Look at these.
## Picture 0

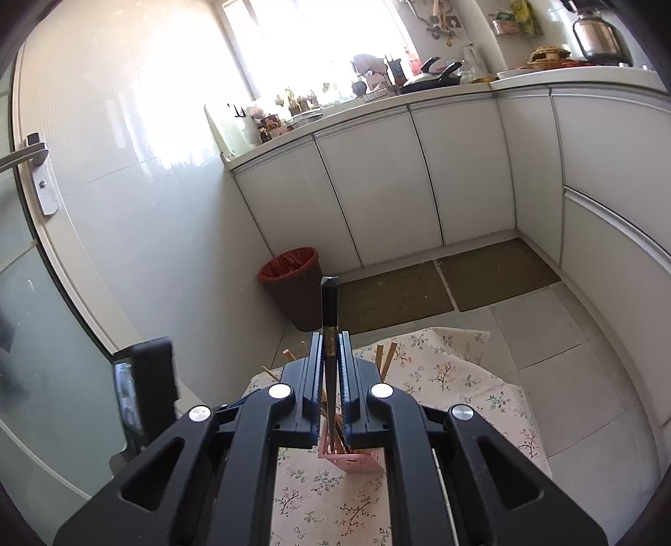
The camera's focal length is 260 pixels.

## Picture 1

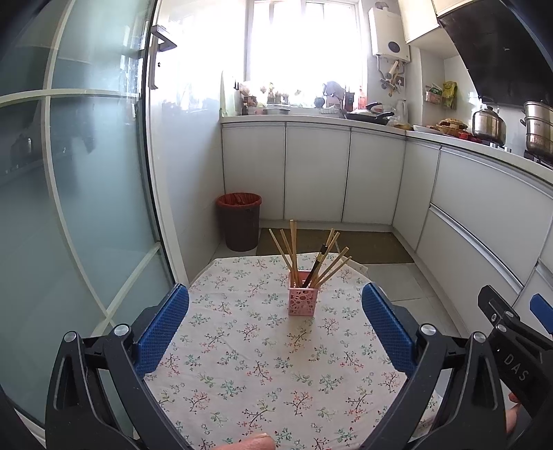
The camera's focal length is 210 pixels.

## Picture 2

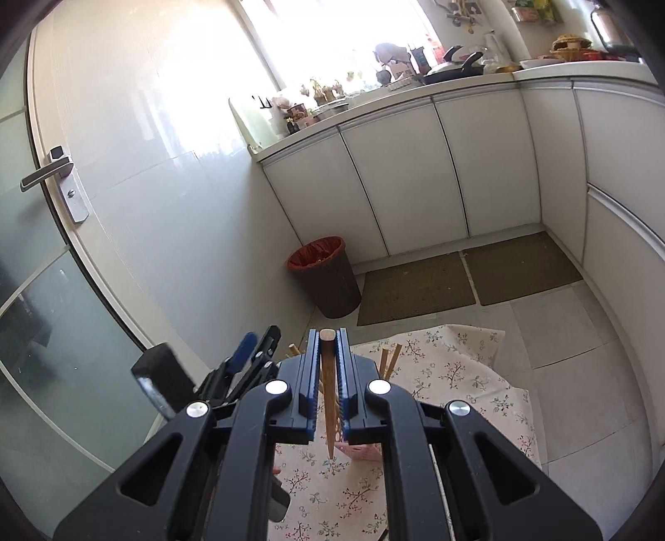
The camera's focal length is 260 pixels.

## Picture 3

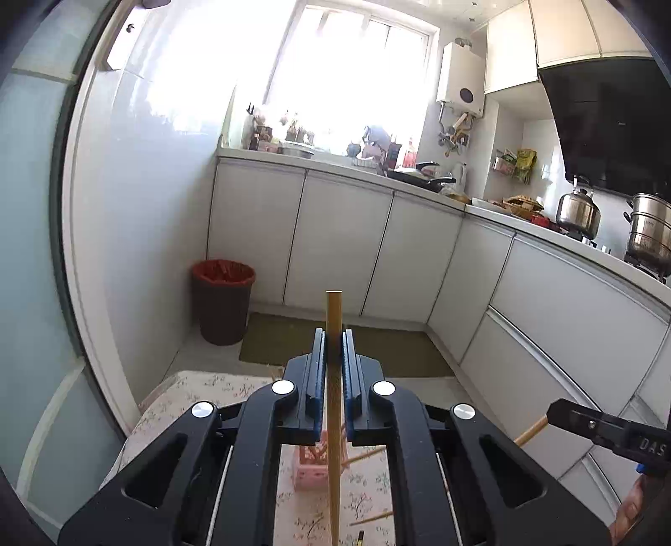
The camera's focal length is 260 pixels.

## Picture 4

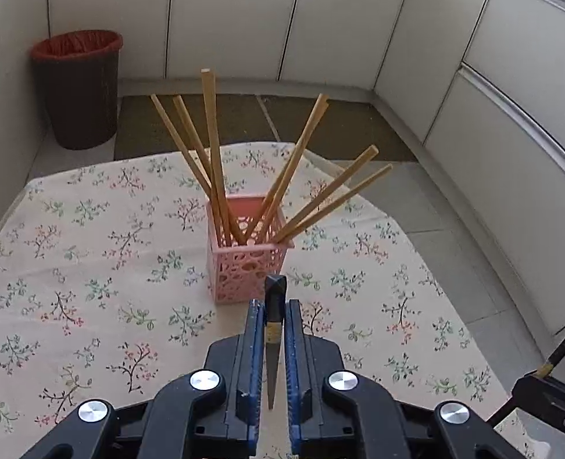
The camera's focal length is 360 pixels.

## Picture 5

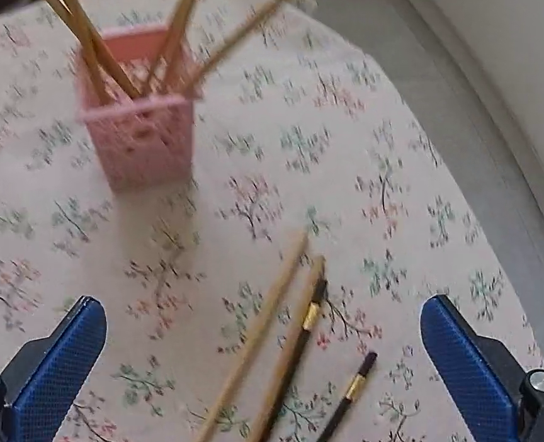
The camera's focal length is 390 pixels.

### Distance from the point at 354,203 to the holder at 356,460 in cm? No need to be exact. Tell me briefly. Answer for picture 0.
Roughly 96 centimeters in a straight line.

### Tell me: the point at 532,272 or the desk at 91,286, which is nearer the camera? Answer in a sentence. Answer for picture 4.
The desk at 91,286 is nearer.

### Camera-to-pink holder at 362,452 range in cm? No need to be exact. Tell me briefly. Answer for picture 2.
Roughly 33 centimeters.

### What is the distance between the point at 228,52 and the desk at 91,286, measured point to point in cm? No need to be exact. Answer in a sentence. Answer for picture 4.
My estimate is 98 centimeters.

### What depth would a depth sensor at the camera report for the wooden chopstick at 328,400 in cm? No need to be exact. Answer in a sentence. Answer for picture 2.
It's roughly 12 centimeters from the lens.

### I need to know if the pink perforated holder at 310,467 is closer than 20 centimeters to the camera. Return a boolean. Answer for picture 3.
False

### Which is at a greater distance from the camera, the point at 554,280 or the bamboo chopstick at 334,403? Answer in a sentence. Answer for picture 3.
The point at 554,280, it's more distant.

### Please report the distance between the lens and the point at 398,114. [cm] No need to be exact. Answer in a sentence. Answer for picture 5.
Its depth is about 38 centimeters.

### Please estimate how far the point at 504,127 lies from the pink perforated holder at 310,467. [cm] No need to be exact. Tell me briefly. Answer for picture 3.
Just about 194 centimeters.

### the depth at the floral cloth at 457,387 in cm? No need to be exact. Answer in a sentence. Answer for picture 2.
It's 40 centimeters away.

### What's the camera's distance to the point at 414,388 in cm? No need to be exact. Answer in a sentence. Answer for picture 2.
It's 44 centimeters away.

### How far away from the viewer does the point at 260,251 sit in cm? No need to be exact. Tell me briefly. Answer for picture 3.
Maybe 113 centimeters.

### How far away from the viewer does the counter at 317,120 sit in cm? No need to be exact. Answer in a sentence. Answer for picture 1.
It's about 114 centimeters away.

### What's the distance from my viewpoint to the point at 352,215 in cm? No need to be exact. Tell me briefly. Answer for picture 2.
About 113 centimeters from the camera.

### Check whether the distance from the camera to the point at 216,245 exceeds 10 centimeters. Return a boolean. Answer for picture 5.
True

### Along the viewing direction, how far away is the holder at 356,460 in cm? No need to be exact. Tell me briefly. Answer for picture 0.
29 centimeters.

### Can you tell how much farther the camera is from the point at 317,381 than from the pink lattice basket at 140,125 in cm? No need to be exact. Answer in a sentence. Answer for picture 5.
It's 4 centimeters deeper.

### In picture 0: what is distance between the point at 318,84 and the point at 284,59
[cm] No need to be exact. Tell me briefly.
Around 32 centimeters.

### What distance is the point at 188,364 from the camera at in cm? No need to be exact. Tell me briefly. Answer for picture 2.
48 centimeters from the camera.

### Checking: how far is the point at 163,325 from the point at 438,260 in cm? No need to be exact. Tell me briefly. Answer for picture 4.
roughly 75 centimeters

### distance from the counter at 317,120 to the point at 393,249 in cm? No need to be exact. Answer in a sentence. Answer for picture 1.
I'd say 96 centimeters.

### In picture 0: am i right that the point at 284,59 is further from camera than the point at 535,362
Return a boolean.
True

